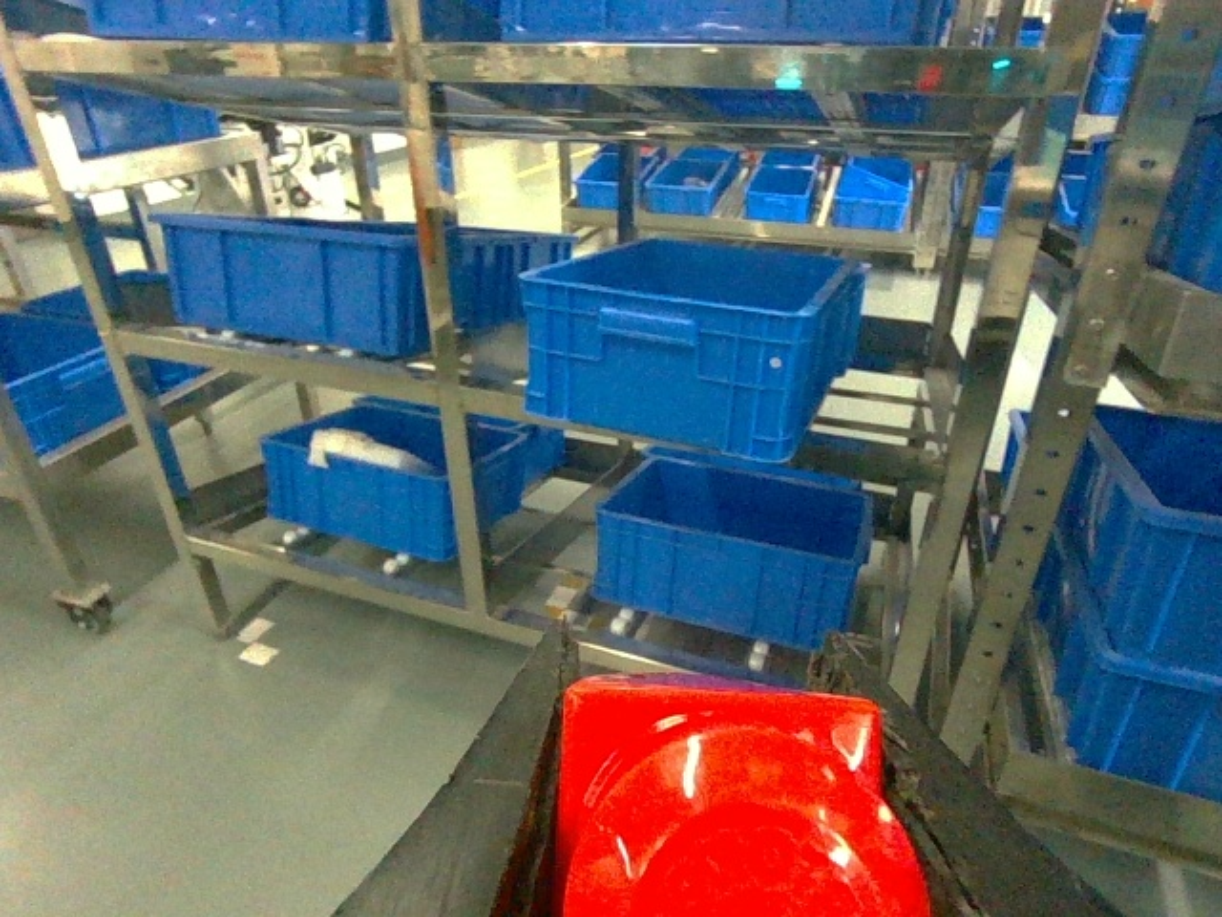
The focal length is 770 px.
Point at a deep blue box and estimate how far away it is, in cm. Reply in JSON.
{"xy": [688, 342], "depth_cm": 77.3}
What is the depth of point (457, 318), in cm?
99.8
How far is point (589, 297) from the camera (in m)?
0.810
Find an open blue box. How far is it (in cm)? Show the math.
Pixel: (736, 545)
Edges: (598, 517), (858, 572)
Span in pixels = sqrt((858 - 598)^2 + (572 - 517)^2) = 266 px
Physical span ≈ 40.6 cm
Distance from the camera = focal length * physical span / span in pixels = 770 * 40.6 / 266 = 117.5 cm
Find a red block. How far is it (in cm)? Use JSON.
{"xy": [724, 805], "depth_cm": 6.5}
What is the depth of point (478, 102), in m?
1.041
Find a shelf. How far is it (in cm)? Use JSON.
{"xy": [442, 287], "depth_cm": 96.5}
